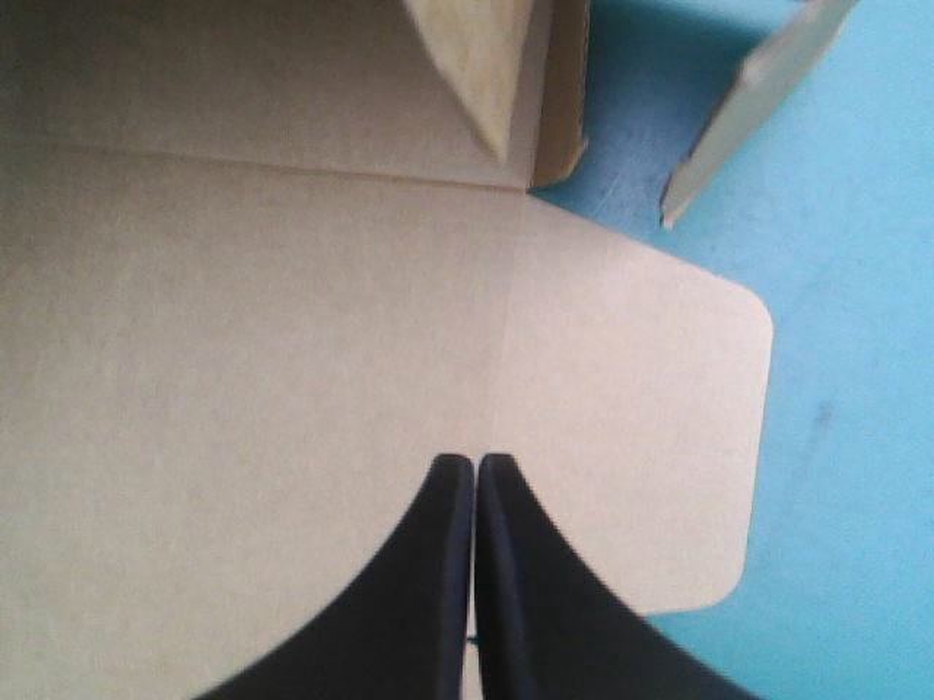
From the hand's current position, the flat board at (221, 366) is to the left.
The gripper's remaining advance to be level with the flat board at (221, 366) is 17.6 cm.
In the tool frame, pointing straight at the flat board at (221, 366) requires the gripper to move down.
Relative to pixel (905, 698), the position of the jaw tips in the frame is higher.
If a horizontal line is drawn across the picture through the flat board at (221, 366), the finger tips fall below it.
